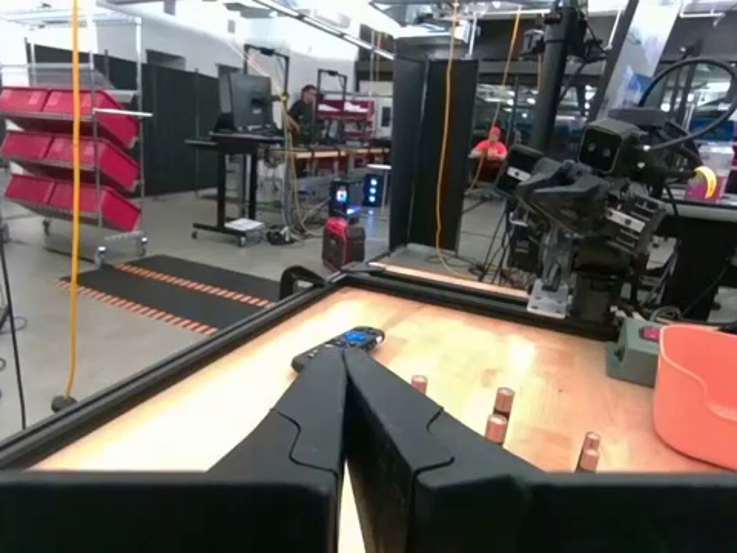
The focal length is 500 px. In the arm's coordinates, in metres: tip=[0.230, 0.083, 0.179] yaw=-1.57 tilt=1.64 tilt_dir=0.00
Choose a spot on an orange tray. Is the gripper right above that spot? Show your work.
Orange tray: pixel (736, 424)
Spot straight below the gripper: below the image
Gap right in the image ≈ 0.321 m
Gap up in the image ≈ 0.228 m
Image right, in the arm's axes = (cos(yaw), sin(yaw)) = (cos(-1.57), sin(-1.57)) = (0.001, -1.000)
Image up, in the arm's axes = (-sin(yaw), cos(yaw)) = (1.000, 0.001)
Move = gap right × image right + gap up × image up = 0.321 × (0.001, -1.000) + 0.228 × (1.000, 0.001) = (0.228, -0.321) m
New position = tip + move = (0.230, 0.083) + (0.228, -0.321) = (0.458, -0.238) m
Length of the move = √(0.228² + (-0.321)²) = 0.394 m
Lined up (within 0.02 m)? 0.394 ≥ 0.02, so no
